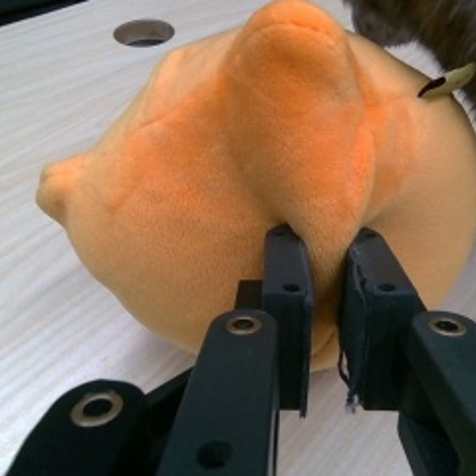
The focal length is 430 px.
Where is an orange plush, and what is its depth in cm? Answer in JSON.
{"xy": [278, 129], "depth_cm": 9.1}
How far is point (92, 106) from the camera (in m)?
0.287
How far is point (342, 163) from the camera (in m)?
0.094
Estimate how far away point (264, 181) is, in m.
0.096
